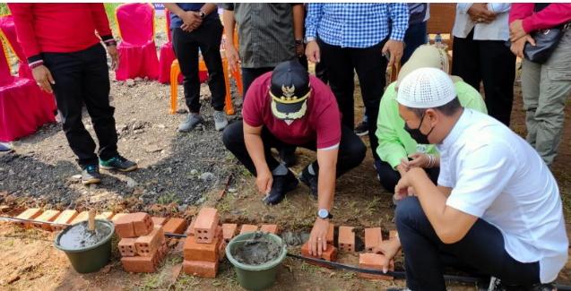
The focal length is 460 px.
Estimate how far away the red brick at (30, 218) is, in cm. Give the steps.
Edge pixels: (15, 219), (42, 210)
True size ≈ 20.7 cm
Size in the image = sqrt((42 - 15)^2 + (219 - 210)^2) = 28 px
Distance = focal length * true size / size in the image = 460 * 20.7 / 28 = 340.1 cm
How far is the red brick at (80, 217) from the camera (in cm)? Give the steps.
Edge pixels: (71, 221), (88, 216)
True size ≈ 12.7 cm
Size in the image = sqrt((88 - 71)^2 + (221 - 216)^2) = 18 px
Distance = focal length * true size / size in the image = 460 * 12.7 / 18 = 324.6 cm
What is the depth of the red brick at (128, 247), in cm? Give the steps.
Edge pixels: (117, 247), (135, 247)
True size ≈ 10.7 cm
Size in the image = 135 - 117 = 18 px
Distance = focal length * true size / size in the image = 460 * 10.7 / 18 = 273.4 cm
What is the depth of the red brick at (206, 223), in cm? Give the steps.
Edge pixels: (206, 207), (206, 243)
True size ≈ 20.5 cm
Size in the image = 243 - 207 = 36 px
Distance = focal length * true size / size in the image = 460 * 20.5 / 36 = 261.9 cm
